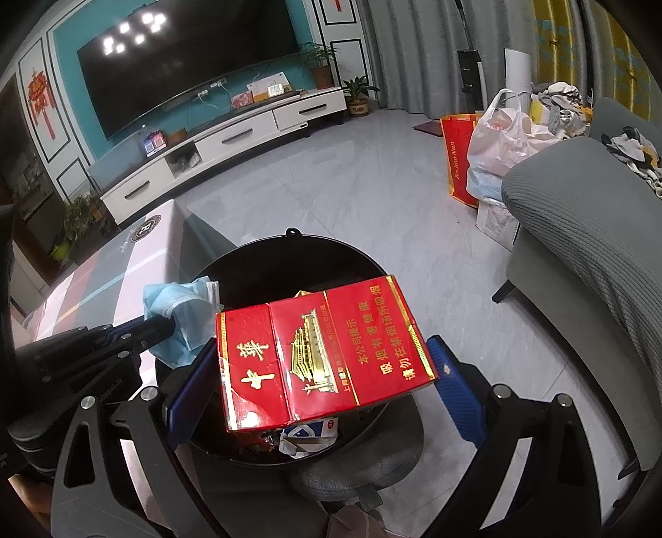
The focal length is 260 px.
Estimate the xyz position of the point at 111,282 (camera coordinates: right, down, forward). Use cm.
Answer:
(-37.6, 2.3, 32.3)

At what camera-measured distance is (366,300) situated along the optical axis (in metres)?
0.116

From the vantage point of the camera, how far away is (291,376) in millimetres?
95

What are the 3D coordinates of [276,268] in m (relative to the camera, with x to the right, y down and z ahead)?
(-0.057, 0.000, 0.281)

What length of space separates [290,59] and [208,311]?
227.4 centimetres

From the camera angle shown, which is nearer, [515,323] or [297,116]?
[515,323]

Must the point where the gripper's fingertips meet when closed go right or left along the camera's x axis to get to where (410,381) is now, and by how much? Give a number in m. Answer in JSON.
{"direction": "right", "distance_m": 0.032}

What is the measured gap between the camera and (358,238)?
90.2cm

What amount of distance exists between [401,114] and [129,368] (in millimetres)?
2465

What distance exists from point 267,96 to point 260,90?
0.106 meters

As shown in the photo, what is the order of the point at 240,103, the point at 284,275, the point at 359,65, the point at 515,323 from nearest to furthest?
the point at 284,275 → the point at 515,323 → the point at 240,103 → the point at 359,65

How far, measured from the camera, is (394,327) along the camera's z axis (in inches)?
4.20

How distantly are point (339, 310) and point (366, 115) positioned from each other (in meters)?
2.407

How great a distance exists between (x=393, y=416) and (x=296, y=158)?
1599 millimetres

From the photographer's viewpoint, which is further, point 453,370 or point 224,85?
point 224,85

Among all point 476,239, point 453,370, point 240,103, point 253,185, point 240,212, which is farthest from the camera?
point 240,103

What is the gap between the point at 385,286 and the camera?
11.9cm

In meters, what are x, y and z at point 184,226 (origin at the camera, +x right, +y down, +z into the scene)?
(-0.293, -0.088, 0.460)

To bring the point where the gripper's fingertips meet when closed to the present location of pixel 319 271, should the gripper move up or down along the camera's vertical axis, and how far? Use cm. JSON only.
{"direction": "up", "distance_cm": 3.4}

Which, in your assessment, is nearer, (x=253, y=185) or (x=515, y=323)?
(x=515, y=323)

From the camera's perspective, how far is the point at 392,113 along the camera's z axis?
2005mm

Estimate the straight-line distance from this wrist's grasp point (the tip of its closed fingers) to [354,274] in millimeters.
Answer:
122

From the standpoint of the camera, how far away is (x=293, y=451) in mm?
150

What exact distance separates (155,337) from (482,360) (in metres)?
0.649

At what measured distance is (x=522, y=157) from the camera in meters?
0.488

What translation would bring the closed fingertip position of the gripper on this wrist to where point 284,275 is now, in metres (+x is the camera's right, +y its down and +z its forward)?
(-0.050, -0.030, 0.156)

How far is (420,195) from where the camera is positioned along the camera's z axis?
101.5 cm
